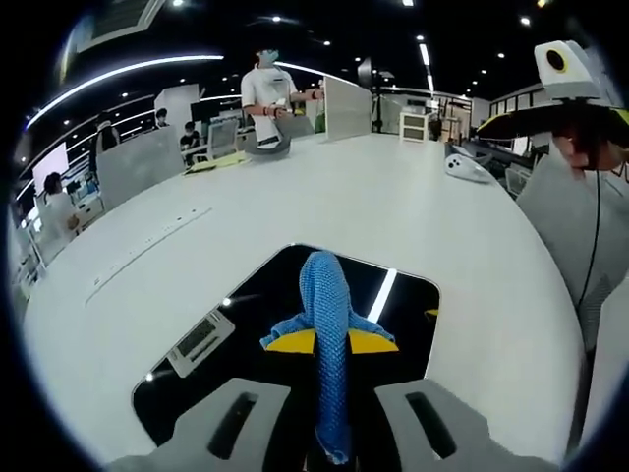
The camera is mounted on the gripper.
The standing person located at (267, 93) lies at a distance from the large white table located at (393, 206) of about 146.4 cm.
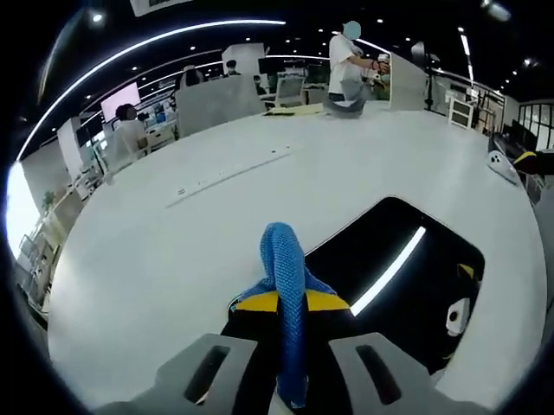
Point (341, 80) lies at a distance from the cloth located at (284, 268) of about 158.1 cm.
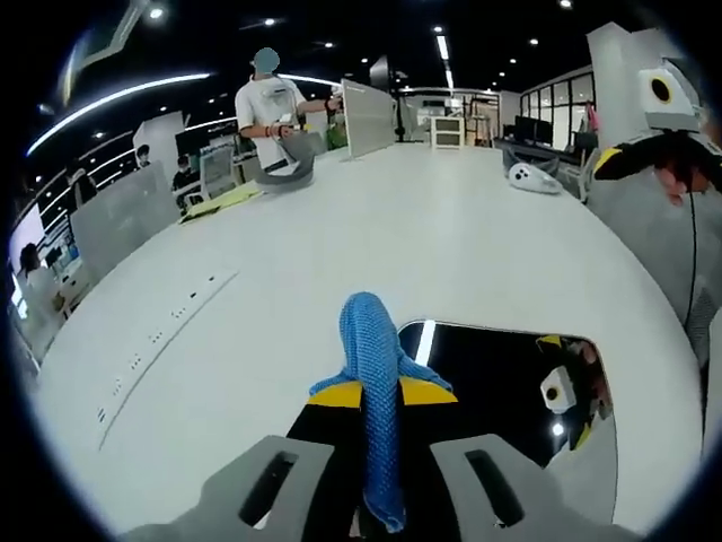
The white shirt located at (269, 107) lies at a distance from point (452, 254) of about 146.2 cm.
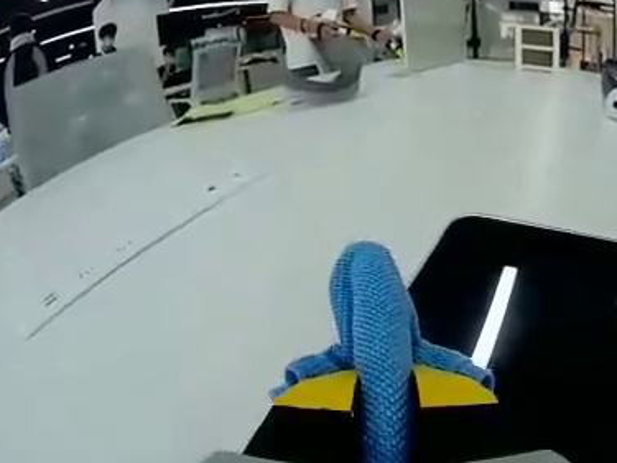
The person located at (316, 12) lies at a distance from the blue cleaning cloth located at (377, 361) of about 165.0 cm.
